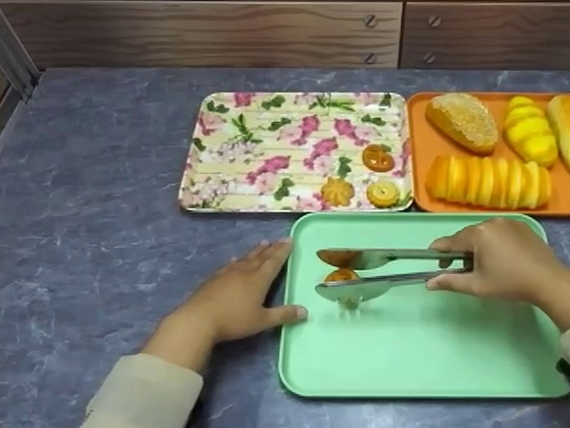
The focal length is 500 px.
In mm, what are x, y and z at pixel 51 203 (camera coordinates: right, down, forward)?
(-296, -13, 695)

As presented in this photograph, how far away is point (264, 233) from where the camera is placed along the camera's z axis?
2.067ft

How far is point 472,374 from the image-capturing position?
49.2cm

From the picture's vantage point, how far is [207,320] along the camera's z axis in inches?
18.73

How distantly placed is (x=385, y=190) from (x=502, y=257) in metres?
0.22

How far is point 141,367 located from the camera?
0.43 m

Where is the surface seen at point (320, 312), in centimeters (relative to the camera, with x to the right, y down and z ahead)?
(3.9, 10.9, 55.5)

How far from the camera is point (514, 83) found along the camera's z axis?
2.405 feet

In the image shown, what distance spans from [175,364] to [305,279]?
184 millimetres

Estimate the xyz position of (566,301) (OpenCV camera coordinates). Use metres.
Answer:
(0.239, 0.075, 0.400)

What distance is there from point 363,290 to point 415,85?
0.38 m

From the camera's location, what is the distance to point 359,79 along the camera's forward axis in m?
0.77

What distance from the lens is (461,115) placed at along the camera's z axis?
636mm

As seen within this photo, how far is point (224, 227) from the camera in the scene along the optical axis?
0.64 m

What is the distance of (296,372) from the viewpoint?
20.32 inches

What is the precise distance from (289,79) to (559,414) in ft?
1.91
